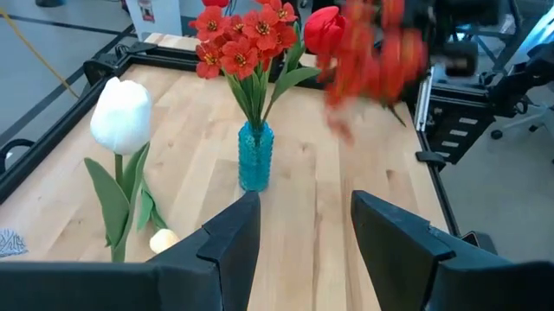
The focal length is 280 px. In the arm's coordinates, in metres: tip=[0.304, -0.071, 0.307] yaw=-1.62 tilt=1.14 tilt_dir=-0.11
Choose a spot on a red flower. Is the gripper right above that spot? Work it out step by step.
Red flower: at (239, 60)
Spot straight below the gripper: below the image
Error right in the image ~ -0.043 m
Error up in the image ~ 0.175 m
Image right, in the arm's axes = (cos(yaw), sin(yaw)) = (cos(-1.62), sin(-1.62)) = (-0.049, -0.999)
Image up, in the arm's axes = (-sin(yaw), cos(yaw)) = (0.999, -0.049)
Move = error right * image right + error up * image up = -0.043 * (-0.049, -0.999) + 0.175 * (0.999, -0.049) = (0.177, 0.034) m
Goal = tip + move = (0.304, -0.071) + (0.177, 0.034) = (0.481, -0.037) m
Distance to move = sqrt(0.177**2 + 0.034**2) = 0.180 m
Lined up (within 0.02 m)? 0.180 >= 0.02, so no
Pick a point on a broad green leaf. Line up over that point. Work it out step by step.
Broad green leaf: at (114, 202)
Spot straight below the gripper: below the image
Error right in the image ~ -0.112 m
Error up in the image ~ 0.048 m
Image right, in the arm's axes = (cos(yaw), sin(yaw)) = (cos(-1.62), sin(-1.62)) = (-0.049, -0.999)
Image up, in the arm's axes = (-sin(yaw), cos(yaw)) = (0.999, -0.049)
Move = error right * image right + error up * image up = -0.112 * (-0.049, -0.999) + 0.048 * (0.999, -0.049) = (0.053, 0.110) m
Goal = tip + move = (0.304, -0.071) + (0.053, 0.110) = (0.357, 0.039) m
Distance to move = sqrt(0.053**2 + 0.110**2) = 0.122 m
Lined up to begin with (within 0.02 m)? 0.122 >= 0.02, so no
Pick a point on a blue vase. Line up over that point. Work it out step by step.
Blue vase: at (254, 138)
Spot straight below the gripper: below the image
Error right in the image ~ -0.022 m
Error up in the image ~ 0.253 m
Image right, in the arm's axes = (cos(yaw), sin(yaw)) = (cos(-1.62), sin(-1.62)) = (-0.049, -0.999)
Image up, in the arm's axes = (-sin(yaw), cos(yaw)) = (0.999, -0.049)
Move = error right * image right + error up * image up = -0.022 * (-0.049, -0.999) + 0.253 * (0.999, -0.049) = (0.254, 0.010) m
Goal = tip + move = (0.304, -0.071) + (0.254, 0.010) = (0.558, -0.061) m
Distance to move = sqrt(0.254**2 + 0.010**2) = 0.254 m
Lined up to begin with (within 0.02 m)? 0.254 >= 0.02, so no
